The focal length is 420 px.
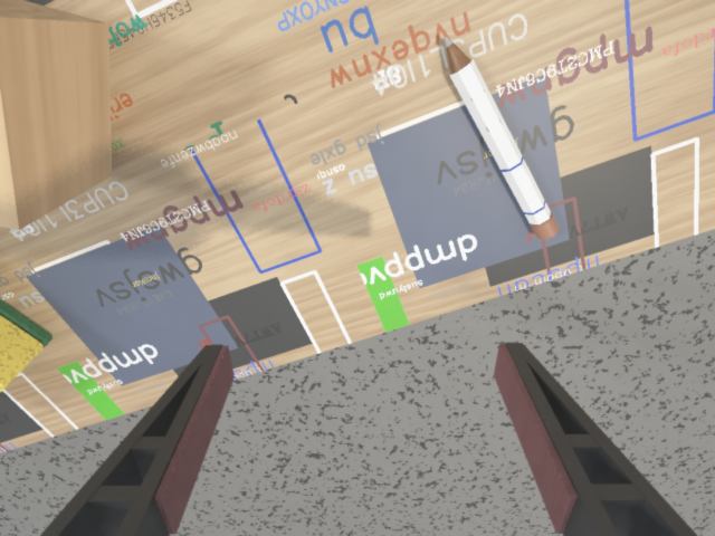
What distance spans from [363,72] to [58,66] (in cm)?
9.2

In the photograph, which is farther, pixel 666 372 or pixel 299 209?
pixel 666 372

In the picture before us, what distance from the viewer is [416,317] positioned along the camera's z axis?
0.654 feet

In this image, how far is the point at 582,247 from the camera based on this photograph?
0.183 m

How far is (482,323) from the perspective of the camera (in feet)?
0.664

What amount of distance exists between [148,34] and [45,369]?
168 mm

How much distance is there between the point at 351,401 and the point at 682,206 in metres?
0.175

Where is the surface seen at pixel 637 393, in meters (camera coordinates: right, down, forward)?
(0.149, 0.067, 0.227)

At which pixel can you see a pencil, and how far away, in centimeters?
[499, 141], 15.3 centimeters

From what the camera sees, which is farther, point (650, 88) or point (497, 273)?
point (497, 273)

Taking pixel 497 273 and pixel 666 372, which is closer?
pixel 497 273

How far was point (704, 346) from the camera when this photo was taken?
21.2cm

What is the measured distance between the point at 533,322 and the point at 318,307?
10.2 cm

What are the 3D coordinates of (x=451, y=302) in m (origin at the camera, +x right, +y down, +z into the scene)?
(0.044, 0.016, 0.196)

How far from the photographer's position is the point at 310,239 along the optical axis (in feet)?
0.588

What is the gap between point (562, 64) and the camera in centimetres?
14.9

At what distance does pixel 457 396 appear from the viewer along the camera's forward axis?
225 millimetres

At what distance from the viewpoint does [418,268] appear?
187 millimetres
